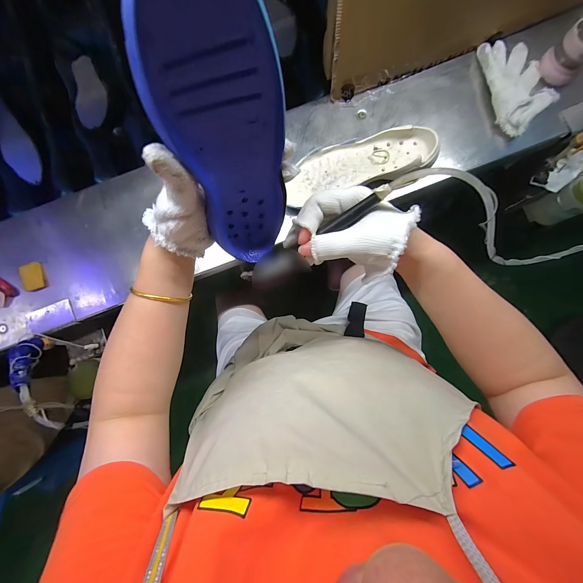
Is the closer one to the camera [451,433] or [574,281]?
[451,433]

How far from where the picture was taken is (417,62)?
0.50m

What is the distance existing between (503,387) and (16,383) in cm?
64.6

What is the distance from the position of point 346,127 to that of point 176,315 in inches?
18.39

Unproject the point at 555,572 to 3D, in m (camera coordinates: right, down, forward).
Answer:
(0.128, 0.136, 0.133)

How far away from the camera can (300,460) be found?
0.17 meters

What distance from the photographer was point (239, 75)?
18.4cm

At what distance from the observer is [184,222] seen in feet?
0.80

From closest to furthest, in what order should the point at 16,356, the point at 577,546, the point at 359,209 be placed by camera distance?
1. the point at 577,546
2. the point at 359,209
3. the point at 16,356

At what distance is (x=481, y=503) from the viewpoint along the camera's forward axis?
16.1 centimetres

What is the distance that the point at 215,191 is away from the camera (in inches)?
9.03

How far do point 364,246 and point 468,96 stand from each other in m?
0.52

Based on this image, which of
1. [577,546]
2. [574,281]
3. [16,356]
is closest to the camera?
[577,546]

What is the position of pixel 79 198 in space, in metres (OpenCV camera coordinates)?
(-0.417, -0.183, 0.541)

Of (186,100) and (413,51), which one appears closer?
(186,100)

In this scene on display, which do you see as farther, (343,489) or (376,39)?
(376,39)

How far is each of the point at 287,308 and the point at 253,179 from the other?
2.394 ft

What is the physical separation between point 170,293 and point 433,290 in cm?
27.0

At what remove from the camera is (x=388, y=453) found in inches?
7.12

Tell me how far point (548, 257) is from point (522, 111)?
0.976ft

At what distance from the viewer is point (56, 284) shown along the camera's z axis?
1.732ft

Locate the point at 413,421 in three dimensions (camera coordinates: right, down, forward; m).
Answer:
(0.089, 0.095, 0.200)

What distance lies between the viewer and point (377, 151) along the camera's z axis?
49.4 centimetres
